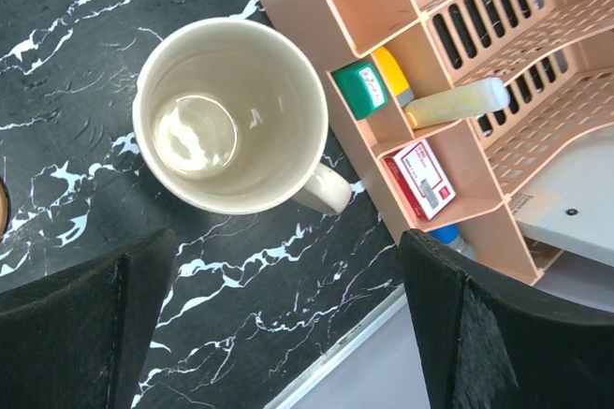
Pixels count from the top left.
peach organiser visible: yes
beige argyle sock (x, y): not found
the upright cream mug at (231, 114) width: 9 cm
